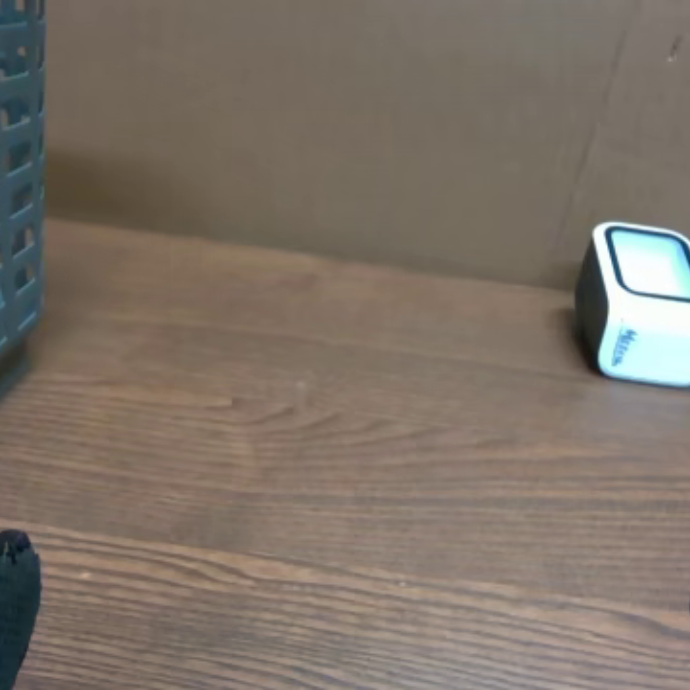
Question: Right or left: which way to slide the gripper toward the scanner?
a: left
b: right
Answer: b

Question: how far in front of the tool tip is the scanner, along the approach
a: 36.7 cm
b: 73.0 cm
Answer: a

